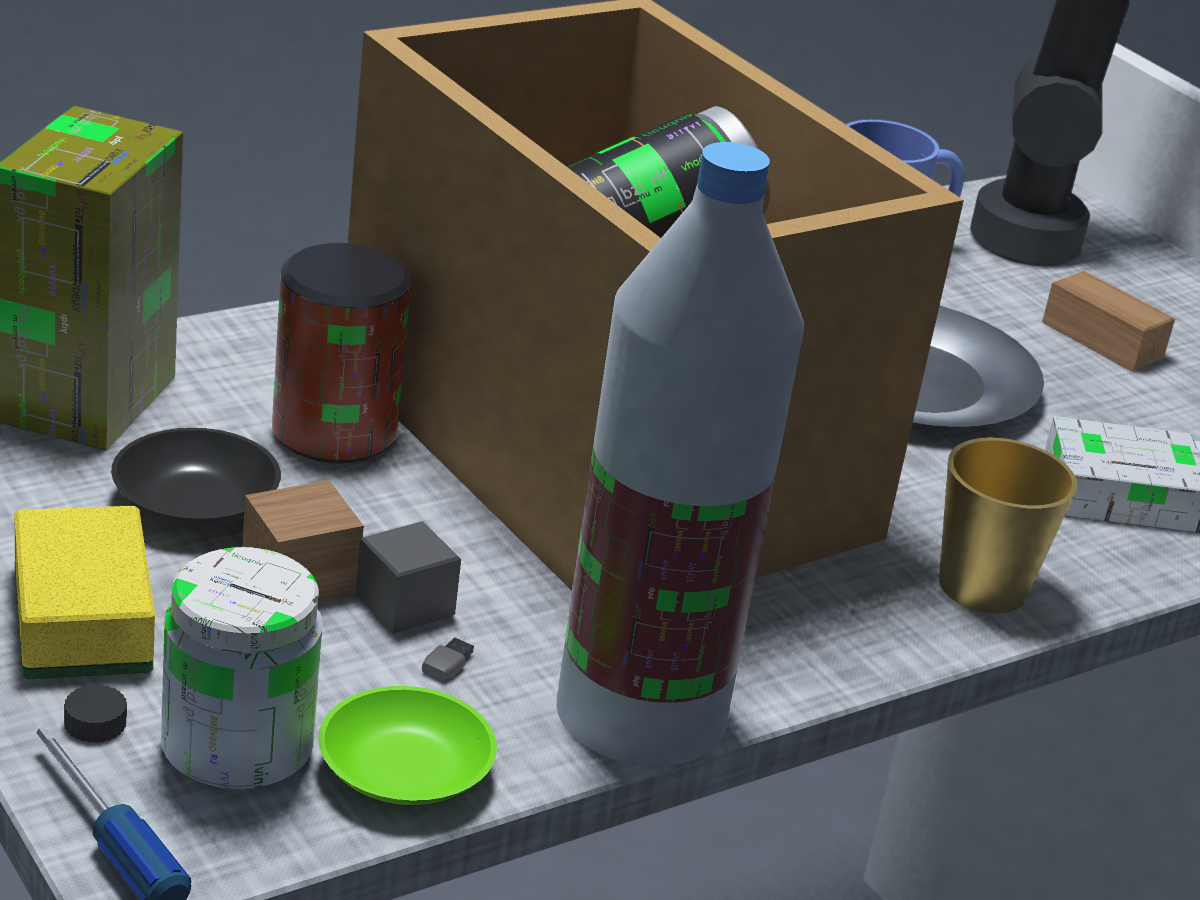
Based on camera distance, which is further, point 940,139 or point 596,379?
point 940,139

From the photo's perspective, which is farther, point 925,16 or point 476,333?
point 925,16

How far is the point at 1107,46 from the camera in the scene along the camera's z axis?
5.275ft

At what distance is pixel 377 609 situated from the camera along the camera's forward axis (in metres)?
1.206

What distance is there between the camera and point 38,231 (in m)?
1.252

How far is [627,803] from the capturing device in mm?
1131

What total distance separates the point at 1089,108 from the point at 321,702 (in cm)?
76.8

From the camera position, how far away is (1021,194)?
5.478 feet

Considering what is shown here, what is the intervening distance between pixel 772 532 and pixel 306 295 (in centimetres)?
29.2

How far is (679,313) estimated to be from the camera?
39.93 inches

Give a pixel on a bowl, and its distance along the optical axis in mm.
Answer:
(193, 476), 1295 mm

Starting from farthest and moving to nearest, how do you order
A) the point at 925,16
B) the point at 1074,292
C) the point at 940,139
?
the point at 925,16
the point at 940,139
the point at 1074,292

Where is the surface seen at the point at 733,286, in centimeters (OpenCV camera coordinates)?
(5.9, -7.2, 101.1)

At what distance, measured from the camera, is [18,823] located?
1043 millimetres

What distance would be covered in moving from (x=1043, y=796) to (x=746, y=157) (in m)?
1.121

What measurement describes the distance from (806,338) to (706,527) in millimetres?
185

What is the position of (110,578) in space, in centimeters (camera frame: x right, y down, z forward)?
(-24.5, 6.4, 114.8)

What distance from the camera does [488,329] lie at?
1270 millimetres

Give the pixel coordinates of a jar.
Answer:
(241, 668)
